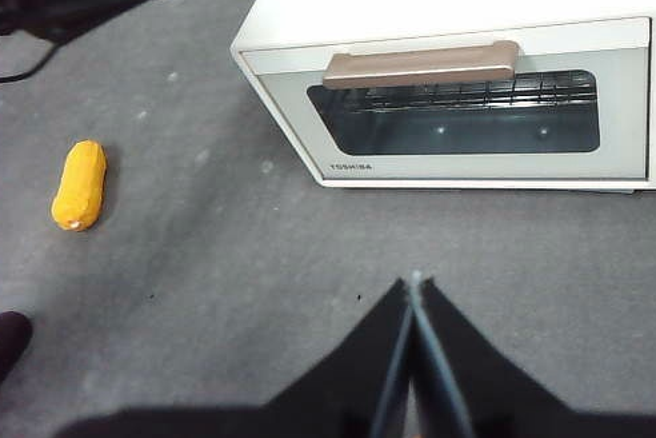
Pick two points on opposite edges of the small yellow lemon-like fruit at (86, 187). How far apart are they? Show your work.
Real span: about 4.4 cm
Opposite edges: (62, 179), (101, 192)
Apparent span = sqrt((101 - 62)^2 + (192 - 179)^2) = 41 px
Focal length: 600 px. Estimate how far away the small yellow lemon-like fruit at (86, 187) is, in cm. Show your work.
Depth = focal length * real span / apparent span = 600 * 4.4 / 41 = 64.4 cm
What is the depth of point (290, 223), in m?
0.596
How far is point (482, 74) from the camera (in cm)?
38.5
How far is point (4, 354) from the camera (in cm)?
56.2
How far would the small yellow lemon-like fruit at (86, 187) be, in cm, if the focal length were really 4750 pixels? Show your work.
Depth = focal length * real span / apparent span = 4750 * 4.4 / 41 = 509.8 cm
